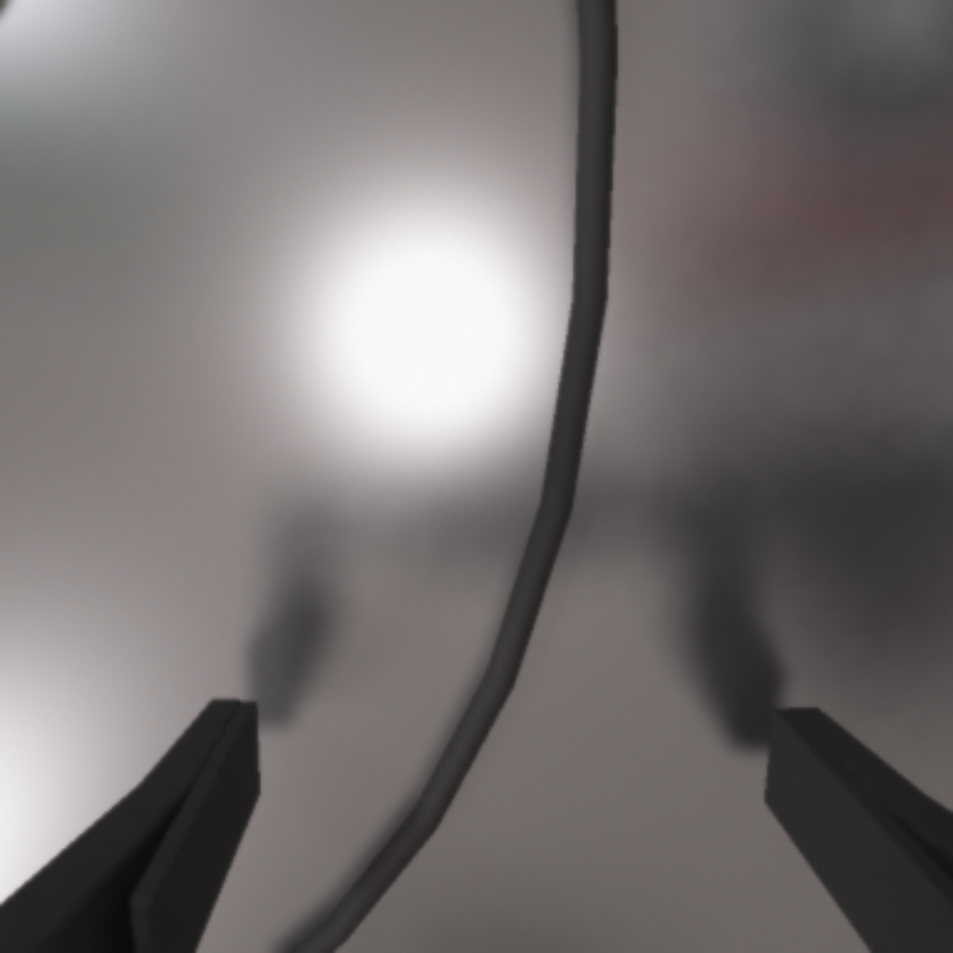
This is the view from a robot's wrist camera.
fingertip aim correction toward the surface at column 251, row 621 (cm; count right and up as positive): -3.6, 1.5
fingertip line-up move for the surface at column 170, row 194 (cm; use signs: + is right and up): -4.4, 7.2
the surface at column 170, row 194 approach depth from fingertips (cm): 0.6
